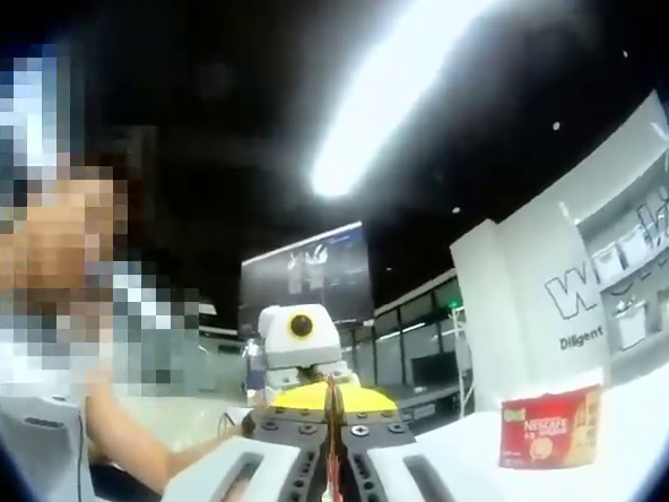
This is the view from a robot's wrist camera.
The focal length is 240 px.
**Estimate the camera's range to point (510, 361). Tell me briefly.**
Maybe 1.78 m.

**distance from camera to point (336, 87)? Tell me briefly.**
Close to 1.45 m.

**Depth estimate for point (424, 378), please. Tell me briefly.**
Around 3.22 m.

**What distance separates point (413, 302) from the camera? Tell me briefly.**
I'd say 4.15 m.

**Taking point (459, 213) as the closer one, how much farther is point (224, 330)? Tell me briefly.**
Point (224, 330) is farther by 1.94 m.

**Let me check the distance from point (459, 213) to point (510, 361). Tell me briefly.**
It comes to 1.74 m.

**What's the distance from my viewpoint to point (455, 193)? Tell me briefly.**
2.23 m, roughly.

